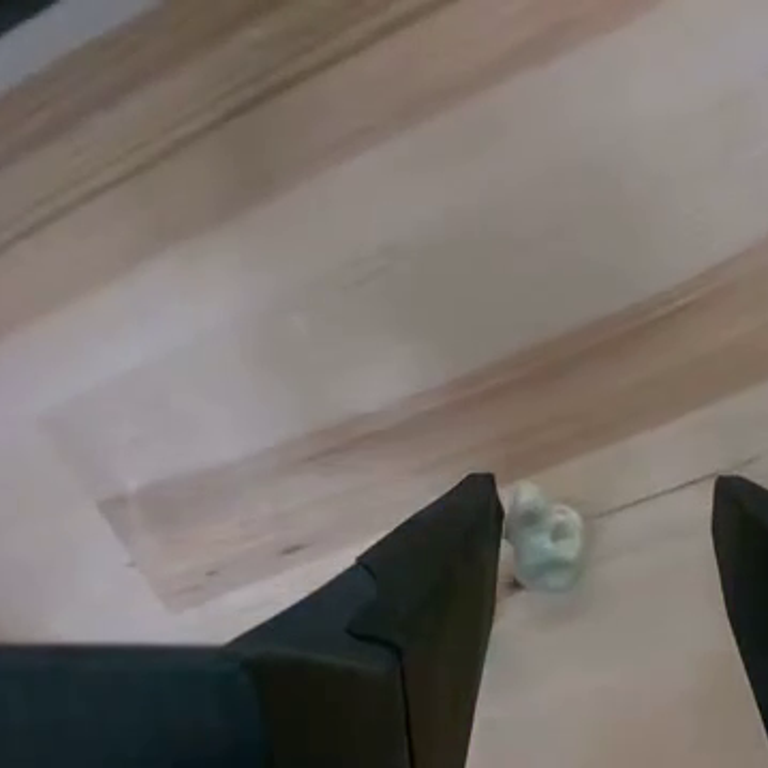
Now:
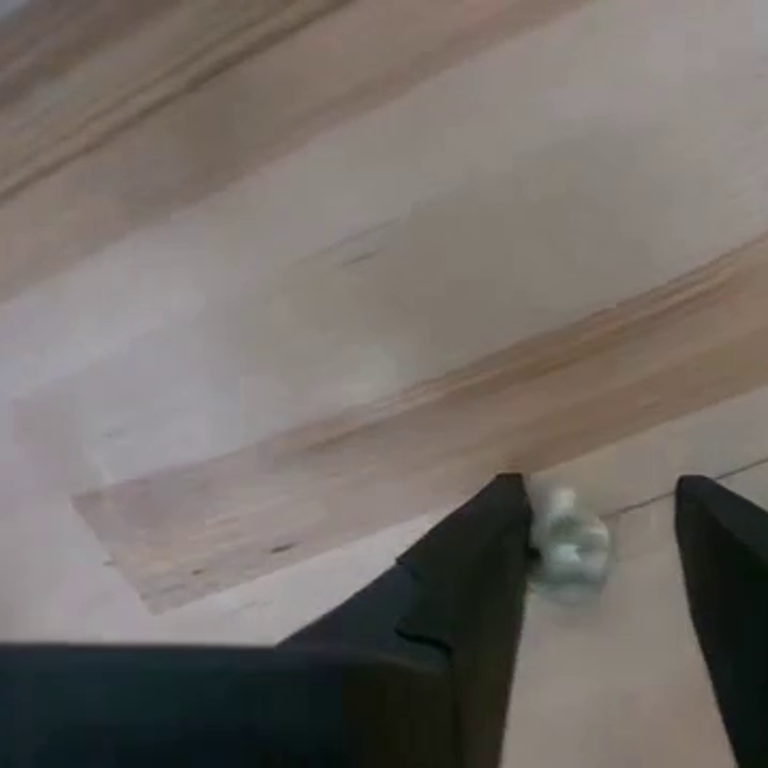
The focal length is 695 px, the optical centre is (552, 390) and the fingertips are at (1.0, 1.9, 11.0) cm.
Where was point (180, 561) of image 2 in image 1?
[196, 563]
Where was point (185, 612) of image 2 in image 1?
[202, 611]
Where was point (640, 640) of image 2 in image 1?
[625, 631]
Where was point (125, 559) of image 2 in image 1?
[144, 561]
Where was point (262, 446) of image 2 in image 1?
[276, 450]
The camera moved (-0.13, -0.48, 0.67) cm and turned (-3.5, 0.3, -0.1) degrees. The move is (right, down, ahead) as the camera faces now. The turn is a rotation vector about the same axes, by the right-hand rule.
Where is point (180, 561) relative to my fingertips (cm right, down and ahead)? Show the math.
Match in image 1: (196, 563)
Lens distortion: small
Without the rotation = (196, 563) rotated by (3.5, -0.3, 0.1) degrees = (196, 518)
Parallax in y = 518 - 561 = -43 px
Pixels from centre = 518 - 390 = 128 px
Depth = (focal length * move down - pixels from centre * move ahead) / parallax = (695 * (-0.48) - 128 * 0.67) / (-43) = (-333.6 - 85.76) / (-43) = -419.36 / (-43) = 9.8 cm
Right of the camera = (x - centre x) * depth / focal length = (180 - 552) * 9.8 / 695 = -5.2 cm
Down from the camera = (y - centre y) * depth / focal length = (561 - 390) * 9.8 / 695 = 2.4 cm
From the fingertips = (right, down, depth) - fingertips = (-5.2, 2.4, 9.8) - (1.0, 1.9, 11.0) = (-6.2, 0.5, -1.2) cm
Between the fingers? no
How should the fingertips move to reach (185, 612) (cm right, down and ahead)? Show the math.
Match in image 1: (202, 611)
Lens distortion: small
Without the rotation = (202, 611) rotated by (3.5, -0.3, 0.1) degrees = (203, 565)
Parallax in y = 565 - 612 = -47 px
Pixels from centre = 565 - 390 = 175 px
Depth = (focal length * move down - pixels from centre * move ahead) / parallax = (695 * (-0.48) - 175 * 0.67) / (-47) = (-333.6 - 117.25) / (-47) = -450.85 / (-47) = 9.6 cm
Right of the camera = (x - centre x) * depth / focal length = (185 - 552) * 9.6 / 695 = -5.1 cm
Down from the camera = (y - centre y) * depth / focal length = (612 - 390) * 9.6 / 695 = 3.1 cm
From the fingertips = (right, down, depth) - fingertips = (-5.1, 3.1, 9.6) - (1.0, 1.9, 11.0) = (-6.1, 1.2, -1.4) cm
Between the fingers? no
